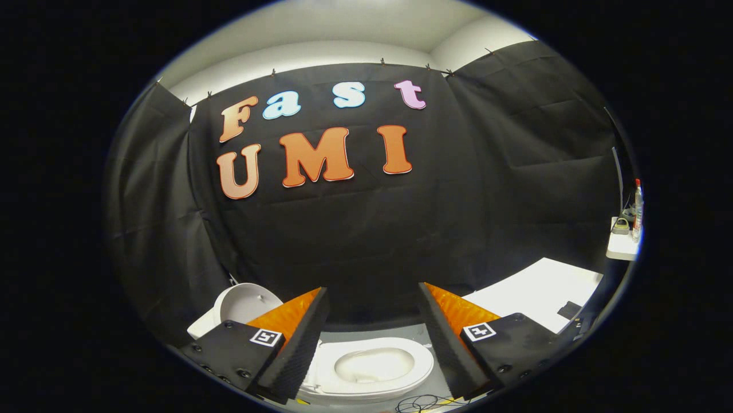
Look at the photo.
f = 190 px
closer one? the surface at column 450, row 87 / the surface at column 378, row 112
The surface at column 378, row 112

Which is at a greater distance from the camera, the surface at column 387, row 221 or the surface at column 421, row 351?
The surface at column 387, row 221

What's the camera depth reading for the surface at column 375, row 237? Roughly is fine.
102 centimeters

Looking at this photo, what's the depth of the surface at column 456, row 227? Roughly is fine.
108 centimeters

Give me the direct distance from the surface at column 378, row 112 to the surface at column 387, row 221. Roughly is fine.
78 centimeters

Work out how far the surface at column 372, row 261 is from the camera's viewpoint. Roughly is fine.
103 centimeters

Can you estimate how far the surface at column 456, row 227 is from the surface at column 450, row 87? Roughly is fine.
140 centimeters

